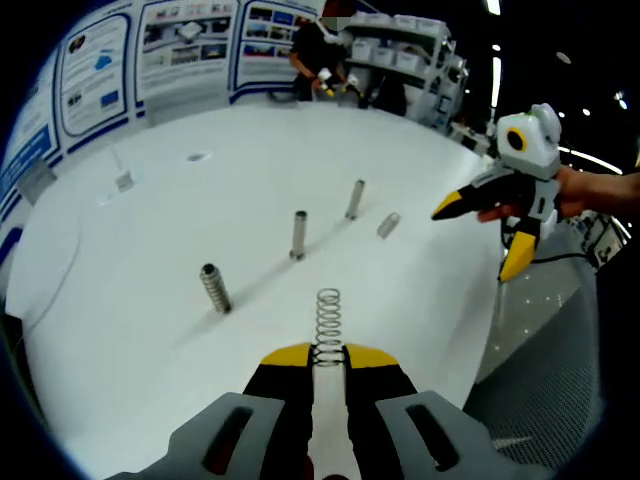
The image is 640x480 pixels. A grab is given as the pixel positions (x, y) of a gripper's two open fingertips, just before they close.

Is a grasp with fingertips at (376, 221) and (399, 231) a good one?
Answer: Yes

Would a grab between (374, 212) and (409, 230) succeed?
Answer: Yes

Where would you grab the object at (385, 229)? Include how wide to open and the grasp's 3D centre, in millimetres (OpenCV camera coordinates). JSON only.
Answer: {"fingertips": [[377, 219], [398, 233]], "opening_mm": 37, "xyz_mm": [92, -26, 292]}

